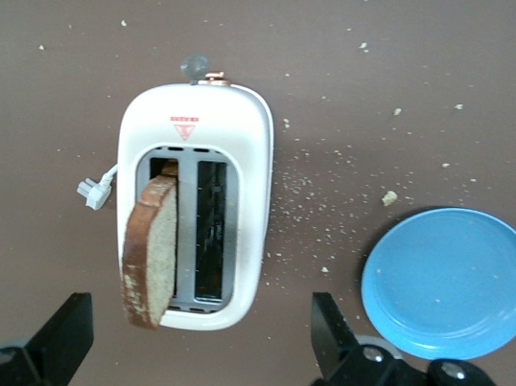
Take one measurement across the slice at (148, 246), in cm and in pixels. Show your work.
True span ≈ 11.0 cm
Opposite edges: (146, 327), (151, 180)
Apparent span = √((151 − 146)² + (327 − 180)²) = 147 px
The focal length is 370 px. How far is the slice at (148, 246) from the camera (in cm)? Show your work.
Depth = focal length × true span ÷ apparent span = 370 × 11.0 ÷ 147 = 27.7 cm
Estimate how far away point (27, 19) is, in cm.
47.1
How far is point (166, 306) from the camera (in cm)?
31.0
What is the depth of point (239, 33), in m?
0.443
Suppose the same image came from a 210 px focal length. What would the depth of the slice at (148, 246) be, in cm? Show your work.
Depth = focal length × true span ÷ apparent span = 210 × 11.0 ÷ 147 = 15.7 cm
